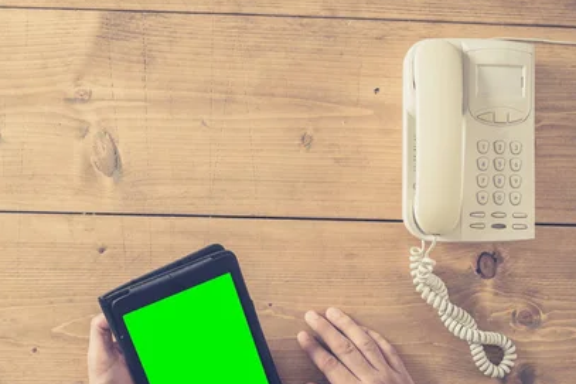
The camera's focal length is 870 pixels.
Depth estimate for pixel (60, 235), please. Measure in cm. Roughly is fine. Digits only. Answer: 91
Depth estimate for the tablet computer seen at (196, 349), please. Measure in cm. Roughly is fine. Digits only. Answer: 87
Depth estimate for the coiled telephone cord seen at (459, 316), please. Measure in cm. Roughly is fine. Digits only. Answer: 90
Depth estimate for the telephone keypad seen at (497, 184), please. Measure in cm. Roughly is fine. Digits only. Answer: 89
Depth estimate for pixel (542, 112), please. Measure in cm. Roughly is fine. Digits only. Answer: 94
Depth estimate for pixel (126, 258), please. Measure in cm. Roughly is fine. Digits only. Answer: 91
